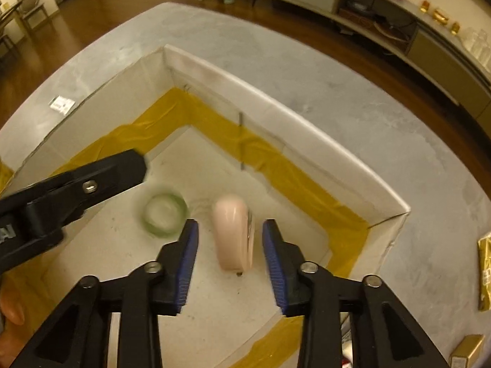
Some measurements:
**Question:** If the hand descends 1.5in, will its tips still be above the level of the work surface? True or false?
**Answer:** True

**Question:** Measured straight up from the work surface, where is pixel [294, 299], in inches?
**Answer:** 5.4in

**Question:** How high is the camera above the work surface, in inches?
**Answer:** 8.6in

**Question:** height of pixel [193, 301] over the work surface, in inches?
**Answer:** 0.0in

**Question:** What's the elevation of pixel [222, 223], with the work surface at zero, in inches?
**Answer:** 2.3in

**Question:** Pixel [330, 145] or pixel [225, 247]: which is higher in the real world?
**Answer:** Pixel [330, 145]

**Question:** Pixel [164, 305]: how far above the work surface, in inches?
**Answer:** 5.6in

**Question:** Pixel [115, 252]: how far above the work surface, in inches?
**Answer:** 0.0in

